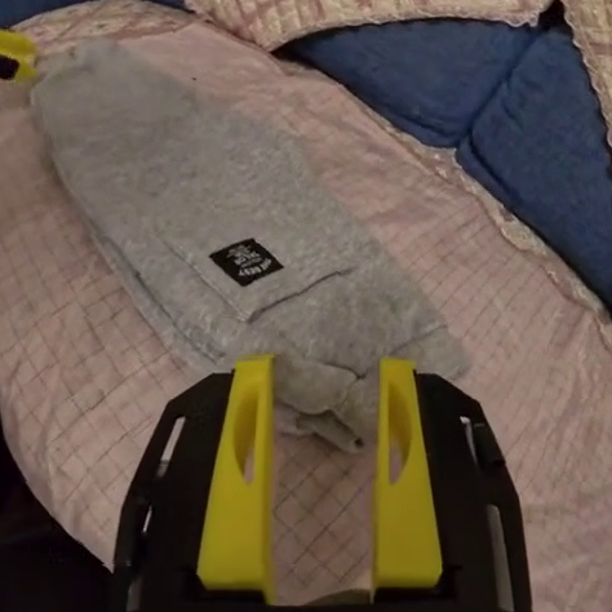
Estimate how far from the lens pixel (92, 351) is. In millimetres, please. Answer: Approximately 308 mm
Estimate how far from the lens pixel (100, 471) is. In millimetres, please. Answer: Approximately 258 mm
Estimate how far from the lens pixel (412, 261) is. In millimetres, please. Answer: Approximately 441 mm
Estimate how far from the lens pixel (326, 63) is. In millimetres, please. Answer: Approximately 639 mm
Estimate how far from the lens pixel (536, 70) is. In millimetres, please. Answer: Approximately 472 mm
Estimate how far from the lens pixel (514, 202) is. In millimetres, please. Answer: Approximately 562 mm
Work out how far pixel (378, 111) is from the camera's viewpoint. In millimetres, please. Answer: Approximately 649 mm
